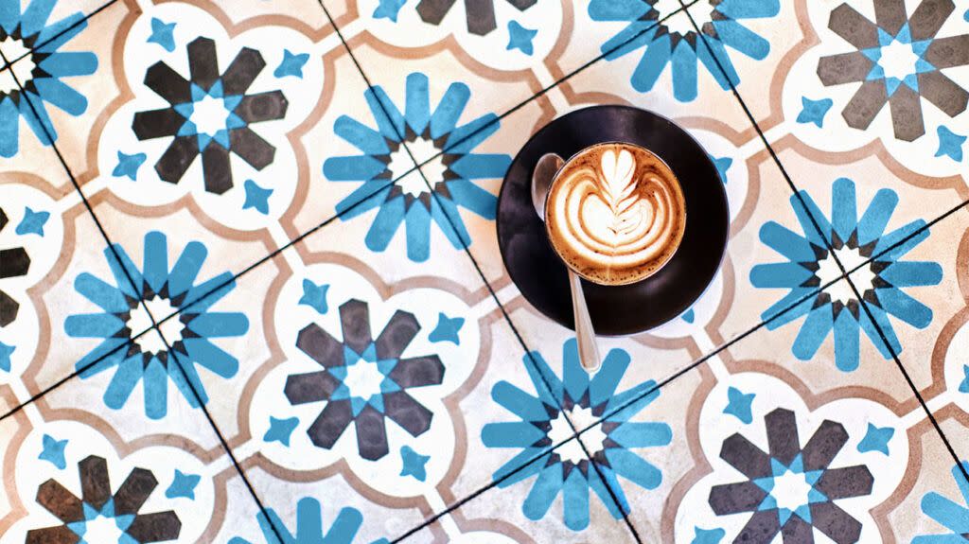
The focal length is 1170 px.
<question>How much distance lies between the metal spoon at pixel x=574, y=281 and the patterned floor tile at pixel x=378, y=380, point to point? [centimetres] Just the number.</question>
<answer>16.4</answer>
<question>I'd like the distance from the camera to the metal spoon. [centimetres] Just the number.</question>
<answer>69.6</answer>
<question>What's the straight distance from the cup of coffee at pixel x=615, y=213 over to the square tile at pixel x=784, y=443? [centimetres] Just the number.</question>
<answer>20.2</answer>
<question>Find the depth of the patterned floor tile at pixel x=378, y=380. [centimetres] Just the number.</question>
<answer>77.9</answer>
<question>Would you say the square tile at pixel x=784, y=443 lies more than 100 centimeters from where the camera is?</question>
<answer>no</answer>
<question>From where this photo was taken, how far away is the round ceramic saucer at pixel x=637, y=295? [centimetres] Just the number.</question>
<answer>72.2</answer>
